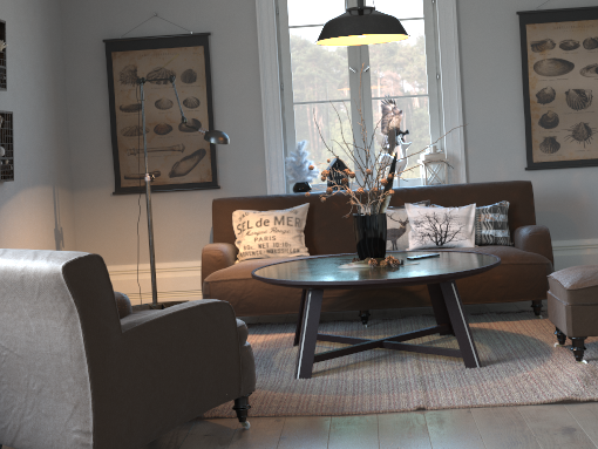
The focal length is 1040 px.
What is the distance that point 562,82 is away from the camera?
24.1 ft

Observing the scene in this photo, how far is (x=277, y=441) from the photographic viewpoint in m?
4.02

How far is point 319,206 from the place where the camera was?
6.94 meters

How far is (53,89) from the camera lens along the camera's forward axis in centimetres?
729

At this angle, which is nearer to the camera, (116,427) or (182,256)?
(116,427)

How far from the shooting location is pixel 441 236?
656cm

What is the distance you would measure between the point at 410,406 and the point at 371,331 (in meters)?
1.83

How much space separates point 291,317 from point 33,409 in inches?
129

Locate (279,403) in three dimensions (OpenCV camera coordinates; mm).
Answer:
(-84, 778, 4566)

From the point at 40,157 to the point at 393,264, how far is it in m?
2.83

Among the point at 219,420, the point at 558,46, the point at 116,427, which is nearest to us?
the point at 116,427

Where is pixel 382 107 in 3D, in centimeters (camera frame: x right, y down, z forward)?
(61, -85, 752)

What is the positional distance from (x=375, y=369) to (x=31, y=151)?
2902 millimetres

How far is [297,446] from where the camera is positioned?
3941mm

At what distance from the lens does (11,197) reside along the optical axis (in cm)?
632

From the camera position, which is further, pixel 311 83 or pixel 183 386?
pixel 311 83

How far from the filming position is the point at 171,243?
764 centimetres

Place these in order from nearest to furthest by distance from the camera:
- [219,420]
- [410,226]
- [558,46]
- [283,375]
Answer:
1. [219,420]
2. [283,375]
3. [410,226]
4. [558,46]

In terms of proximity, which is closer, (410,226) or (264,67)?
(410,226)

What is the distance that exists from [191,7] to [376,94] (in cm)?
149

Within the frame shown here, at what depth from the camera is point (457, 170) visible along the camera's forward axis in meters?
7.46

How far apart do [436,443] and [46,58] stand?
4.45 m

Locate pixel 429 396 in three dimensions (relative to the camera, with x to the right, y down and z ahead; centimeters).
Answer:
(56, 74, 452)
